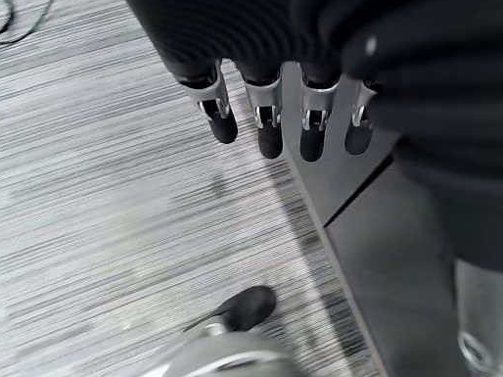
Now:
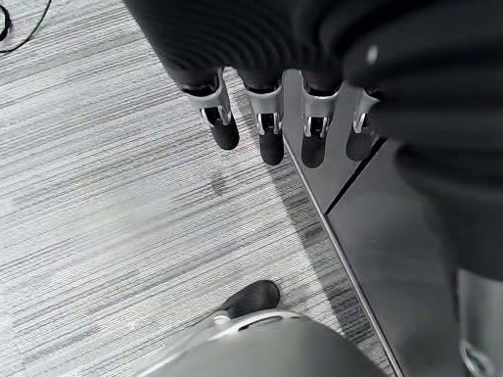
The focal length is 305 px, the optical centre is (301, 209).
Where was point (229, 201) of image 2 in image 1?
[228, 204]
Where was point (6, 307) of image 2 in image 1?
[1, 300]
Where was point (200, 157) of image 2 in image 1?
[200, 158]
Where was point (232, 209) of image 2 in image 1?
[231, 212]
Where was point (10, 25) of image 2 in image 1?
[14, 17]
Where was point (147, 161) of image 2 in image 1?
[147, 159]
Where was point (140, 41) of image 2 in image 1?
[143, 39]
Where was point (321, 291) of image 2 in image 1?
[319, 299]
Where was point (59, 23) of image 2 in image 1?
[63, 16]
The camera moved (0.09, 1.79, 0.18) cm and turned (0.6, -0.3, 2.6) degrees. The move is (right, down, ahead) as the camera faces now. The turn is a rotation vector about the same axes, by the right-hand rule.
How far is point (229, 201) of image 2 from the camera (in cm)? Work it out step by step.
Same point in image 1: (228, 204)
Lens distortion: small
With the camera's turn undone = (228, 204) rotated by (-0.6, 0.3, -2.6) degrees = (230, 210)
Parallax in y = 210 - 201 = 9 px, too small to triangulate
Depth by eye: about 62.8 cm
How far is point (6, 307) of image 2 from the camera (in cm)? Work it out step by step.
Same point in image 1: (1, 300)
Lens distortion: small
With the camera's turn undone = (1, 300) rotated by (-0.6, 0.3, -2.6) degrees = (8, 316)
Parallax in y = 316 - 307 = 9 px, too small to triangulate
Depth by eye: about 53.2 cm
